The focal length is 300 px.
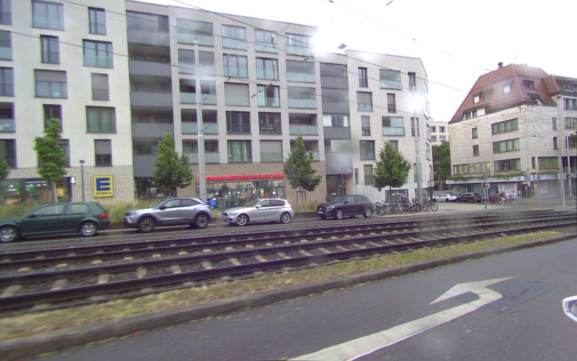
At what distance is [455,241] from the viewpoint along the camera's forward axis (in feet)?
25.0

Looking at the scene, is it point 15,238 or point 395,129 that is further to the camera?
point 395,129

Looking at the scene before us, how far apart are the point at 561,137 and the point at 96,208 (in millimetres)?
66235

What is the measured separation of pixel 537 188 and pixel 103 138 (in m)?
61.3

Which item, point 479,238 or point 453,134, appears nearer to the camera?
point 479,238

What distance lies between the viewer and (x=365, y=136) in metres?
36.1

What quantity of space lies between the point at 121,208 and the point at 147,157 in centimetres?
1316

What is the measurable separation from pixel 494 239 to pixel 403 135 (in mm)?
32158

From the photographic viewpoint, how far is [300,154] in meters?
25.2

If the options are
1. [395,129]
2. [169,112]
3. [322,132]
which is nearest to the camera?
[169,112]

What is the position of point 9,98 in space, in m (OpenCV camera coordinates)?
(-23.08, -6.60, 24.29)

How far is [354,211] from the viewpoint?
20.7m

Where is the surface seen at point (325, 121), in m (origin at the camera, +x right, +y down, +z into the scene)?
(4.15, -6.92, 34.73)

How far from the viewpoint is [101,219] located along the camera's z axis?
1270cm

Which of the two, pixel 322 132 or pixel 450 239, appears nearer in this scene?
pixel 450 239

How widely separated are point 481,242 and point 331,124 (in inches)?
1110

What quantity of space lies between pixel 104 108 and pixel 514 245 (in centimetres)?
3105

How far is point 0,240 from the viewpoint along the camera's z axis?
10.9 m

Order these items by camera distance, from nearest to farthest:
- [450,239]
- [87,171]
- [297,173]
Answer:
[450,239]
[297,173]
[87,171]

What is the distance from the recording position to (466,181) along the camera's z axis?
56602 mm

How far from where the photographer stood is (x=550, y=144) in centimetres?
4954

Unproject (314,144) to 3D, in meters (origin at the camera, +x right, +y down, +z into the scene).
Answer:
(2.77, -4.27, 34.46)

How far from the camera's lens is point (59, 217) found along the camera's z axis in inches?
469
